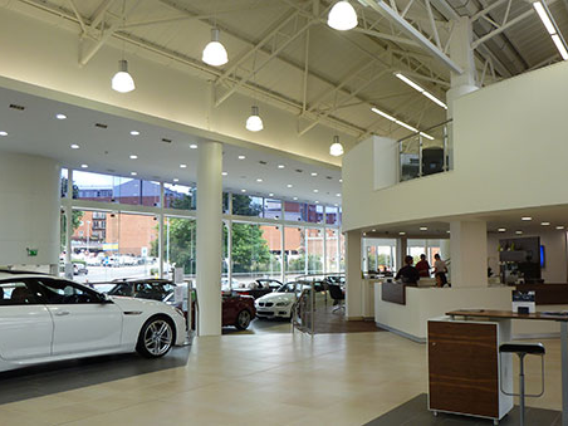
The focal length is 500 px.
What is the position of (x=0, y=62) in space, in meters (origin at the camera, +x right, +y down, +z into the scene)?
(-5.08, -2.71, 9.40)

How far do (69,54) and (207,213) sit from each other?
4644 mm

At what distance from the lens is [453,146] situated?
8.49m

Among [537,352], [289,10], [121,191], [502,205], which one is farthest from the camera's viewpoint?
[121,191]

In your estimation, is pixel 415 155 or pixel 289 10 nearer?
pixel 415 155

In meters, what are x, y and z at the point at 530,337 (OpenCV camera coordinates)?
(4.83, 2.43, 9.60)

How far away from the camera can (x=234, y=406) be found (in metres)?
5.27

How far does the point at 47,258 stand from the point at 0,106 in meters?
5.51

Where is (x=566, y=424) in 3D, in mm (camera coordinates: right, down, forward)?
(2413, 1807, 4182)

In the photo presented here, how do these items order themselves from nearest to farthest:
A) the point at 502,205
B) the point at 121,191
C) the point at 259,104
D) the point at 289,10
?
the point at 502,205, the point at 289,10, the point at 259,104, the point at 121,191

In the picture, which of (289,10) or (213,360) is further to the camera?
(289,10)

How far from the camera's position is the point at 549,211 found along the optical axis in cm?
799

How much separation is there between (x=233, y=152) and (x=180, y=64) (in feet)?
9.59

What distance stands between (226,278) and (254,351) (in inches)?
530

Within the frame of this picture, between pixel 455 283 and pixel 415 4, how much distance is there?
5949mm

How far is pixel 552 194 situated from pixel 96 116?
8729mm

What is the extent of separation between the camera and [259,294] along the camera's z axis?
16672 mm

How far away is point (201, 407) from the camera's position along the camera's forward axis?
5.24m

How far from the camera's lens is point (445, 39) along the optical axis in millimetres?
11913

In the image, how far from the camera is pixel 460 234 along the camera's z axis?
9.67 m

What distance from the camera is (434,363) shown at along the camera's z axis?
15.7ft

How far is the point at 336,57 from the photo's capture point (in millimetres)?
14506

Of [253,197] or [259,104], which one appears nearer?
[259,104]
